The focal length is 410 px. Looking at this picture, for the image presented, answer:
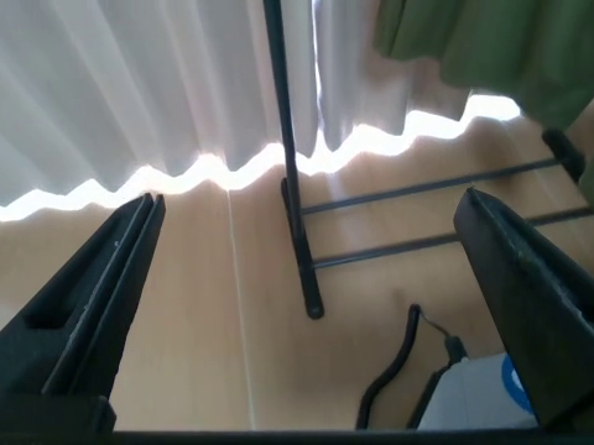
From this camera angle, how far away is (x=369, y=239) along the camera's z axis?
98.3 centimetres

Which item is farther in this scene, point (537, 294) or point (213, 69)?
point (213, 69)

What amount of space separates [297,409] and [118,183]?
74.2 cm

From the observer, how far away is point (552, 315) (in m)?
0.12

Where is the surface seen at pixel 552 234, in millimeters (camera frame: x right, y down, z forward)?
(605, 28, 967)

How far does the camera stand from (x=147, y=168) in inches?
41.02

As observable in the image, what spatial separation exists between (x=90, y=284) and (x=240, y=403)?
0.77 meters

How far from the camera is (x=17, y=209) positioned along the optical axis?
108.8cm

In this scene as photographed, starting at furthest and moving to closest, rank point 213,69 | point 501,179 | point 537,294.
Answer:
1. point 501,179
2. point 213,69
3. point 537,294

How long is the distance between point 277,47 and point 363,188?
1.667ft

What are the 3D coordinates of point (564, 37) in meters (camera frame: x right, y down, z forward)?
(0.400, -0.277, 0.608)

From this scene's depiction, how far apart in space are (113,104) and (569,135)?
3.791ft

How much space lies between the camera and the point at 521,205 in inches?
39.43

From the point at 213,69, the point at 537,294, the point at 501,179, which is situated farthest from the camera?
the point at 501,179

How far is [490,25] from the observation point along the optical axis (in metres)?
0.68

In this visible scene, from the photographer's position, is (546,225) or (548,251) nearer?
(548,251)

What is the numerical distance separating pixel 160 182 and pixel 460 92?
0.83 m

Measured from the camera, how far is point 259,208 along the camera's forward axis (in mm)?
1045

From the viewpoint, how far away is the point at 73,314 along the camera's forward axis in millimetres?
118

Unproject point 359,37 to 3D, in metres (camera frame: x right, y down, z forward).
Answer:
(0.131, -0.391, 0.844)

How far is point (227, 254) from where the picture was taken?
3.244 ft

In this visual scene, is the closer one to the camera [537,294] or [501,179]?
[537,294]

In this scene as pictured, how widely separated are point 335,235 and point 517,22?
556 millimetres
